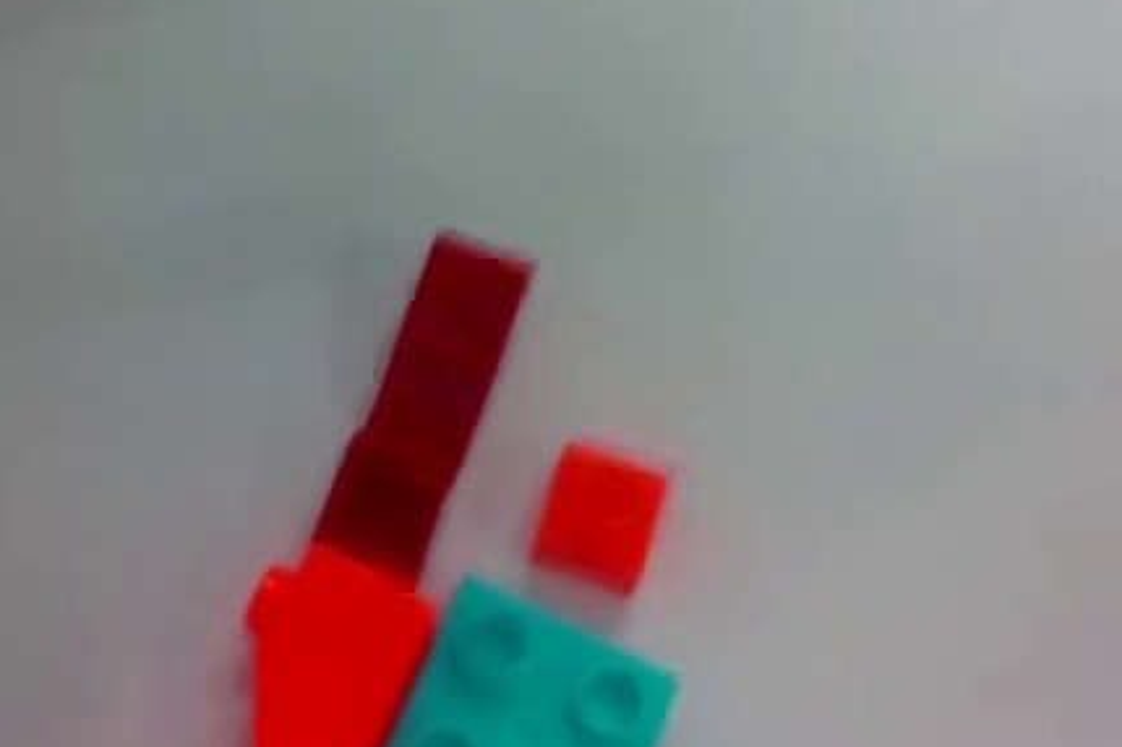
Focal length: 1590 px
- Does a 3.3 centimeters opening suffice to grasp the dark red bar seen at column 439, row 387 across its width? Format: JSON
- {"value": true}
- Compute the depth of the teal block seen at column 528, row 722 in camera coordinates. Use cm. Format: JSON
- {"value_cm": 20.2}
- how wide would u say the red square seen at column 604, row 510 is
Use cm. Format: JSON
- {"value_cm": 1.6}
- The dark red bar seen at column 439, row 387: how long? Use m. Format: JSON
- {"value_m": 0.048}
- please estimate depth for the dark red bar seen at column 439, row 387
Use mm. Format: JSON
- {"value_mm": 224}
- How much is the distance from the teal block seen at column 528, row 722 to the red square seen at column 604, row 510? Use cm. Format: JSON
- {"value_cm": 3.1}
